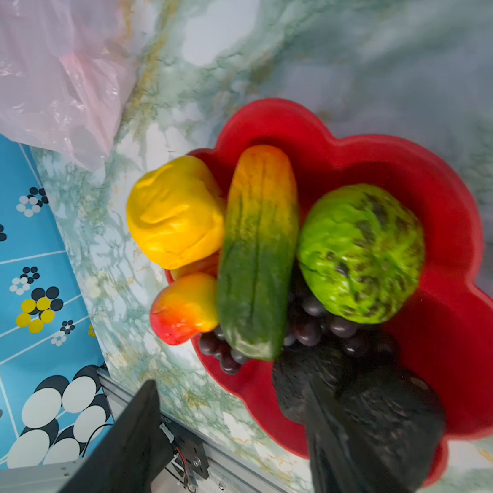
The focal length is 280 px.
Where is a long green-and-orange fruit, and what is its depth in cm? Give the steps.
Pixel: (262, 224)
Edge pixels: (222, 247), (294, 256)
Span in the image = sqrt((294 - 222)**2 + (256 - 247)**2) = 73 px
Actual span ~ 4.2 cm
Depth = focal length * actual span / span in the image = 280 * 4.2 / 73 = 16.1 cm
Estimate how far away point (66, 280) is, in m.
0.69
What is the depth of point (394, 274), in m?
0.14
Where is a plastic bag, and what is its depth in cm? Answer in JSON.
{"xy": [37, 44], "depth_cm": 26.9}
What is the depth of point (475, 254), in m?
0.12
